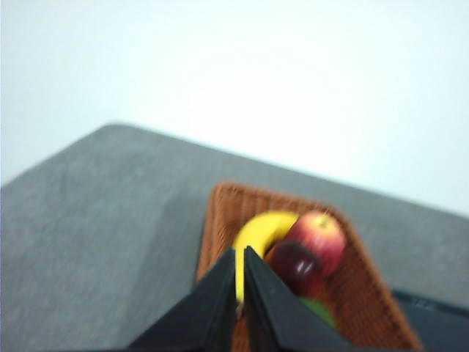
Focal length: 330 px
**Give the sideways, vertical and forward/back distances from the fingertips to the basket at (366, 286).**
13.5 cm right; 16.7 cm down; 19.2 cm forward.

